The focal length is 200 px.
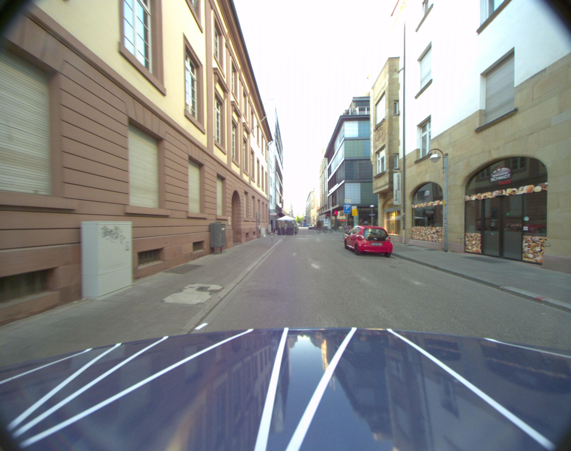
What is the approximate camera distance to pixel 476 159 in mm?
8028

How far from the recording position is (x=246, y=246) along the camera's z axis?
13.8 meters

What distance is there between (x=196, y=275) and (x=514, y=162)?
38.8 feet

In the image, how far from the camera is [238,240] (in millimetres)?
14616

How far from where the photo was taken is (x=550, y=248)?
5705 millimetres

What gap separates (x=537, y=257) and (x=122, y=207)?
11696 millimetres

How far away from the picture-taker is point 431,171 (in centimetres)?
1069

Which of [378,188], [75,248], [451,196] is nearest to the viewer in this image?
[75,248]

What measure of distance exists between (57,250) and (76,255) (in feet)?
0.86

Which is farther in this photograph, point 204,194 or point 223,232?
point 223,232

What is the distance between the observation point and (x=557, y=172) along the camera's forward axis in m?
5.53

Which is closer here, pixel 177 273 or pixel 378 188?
pixel 177 273

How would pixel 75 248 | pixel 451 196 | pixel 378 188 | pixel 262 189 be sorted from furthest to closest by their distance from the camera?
pixel 262 189
pixel 378 188
pixel 451 196
pixel 75 248

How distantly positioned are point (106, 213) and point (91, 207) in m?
0.30

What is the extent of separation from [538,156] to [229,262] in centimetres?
1075

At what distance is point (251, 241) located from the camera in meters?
17.6

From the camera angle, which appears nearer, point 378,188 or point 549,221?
point 549,221

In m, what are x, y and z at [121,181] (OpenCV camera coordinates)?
(-3.89, -1.09, 4.72)

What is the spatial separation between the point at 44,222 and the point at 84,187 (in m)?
0.96

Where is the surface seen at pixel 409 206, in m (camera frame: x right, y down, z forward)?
(7.92, -1.40, 12.92)

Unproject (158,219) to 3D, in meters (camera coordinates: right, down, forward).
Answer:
(-3.75, -0.24, 5.87)

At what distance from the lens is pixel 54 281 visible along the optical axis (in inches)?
133

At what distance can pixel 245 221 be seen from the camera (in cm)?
1568
